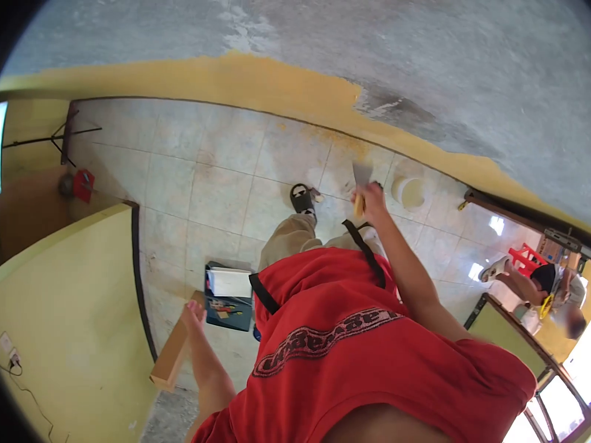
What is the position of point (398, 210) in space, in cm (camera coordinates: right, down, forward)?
(69.0, -7.6, 141.7)

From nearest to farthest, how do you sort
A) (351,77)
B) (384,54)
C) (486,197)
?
1. (384,54)
2. (351,77)
3. (486,197)

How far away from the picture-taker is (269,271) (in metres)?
0.540

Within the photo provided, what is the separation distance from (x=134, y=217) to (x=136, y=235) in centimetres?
16.2

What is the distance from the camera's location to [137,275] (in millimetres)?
1657

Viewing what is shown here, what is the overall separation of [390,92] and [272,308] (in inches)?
19.23

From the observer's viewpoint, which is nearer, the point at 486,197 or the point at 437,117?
the point at 437,117

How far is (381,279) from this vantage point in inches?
17.14

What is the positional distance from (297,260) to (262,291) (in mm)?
130

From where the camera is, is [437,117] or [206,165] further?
[206,165]

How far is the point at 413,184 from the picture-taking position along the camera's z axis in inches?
47.51

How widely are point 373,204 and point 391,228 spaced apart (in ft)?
0.265

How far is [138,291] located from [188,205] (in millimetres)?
1140

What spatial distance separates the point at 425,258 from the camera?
4.863 feet

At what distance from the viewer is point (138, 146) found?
4.376 feet

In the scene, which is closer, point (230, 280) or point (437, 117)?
point (437, 117)

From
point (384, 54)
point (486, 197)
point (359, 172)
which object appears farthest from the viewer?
point (486, 197)

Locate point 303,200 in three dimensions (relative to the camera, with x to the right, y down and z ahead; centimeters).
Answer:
(4.7, -12.4, 135.2)

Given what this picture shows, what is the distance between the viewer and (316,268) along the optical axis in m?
0.462

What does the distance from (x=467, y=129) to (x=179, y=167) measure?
1555 millimetres

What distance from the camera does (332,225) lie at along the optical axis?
1.418 m

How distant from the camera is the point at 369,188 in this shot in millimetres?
608

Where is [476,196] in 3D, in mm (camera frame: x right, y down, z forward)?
(1421, -204, 1372)
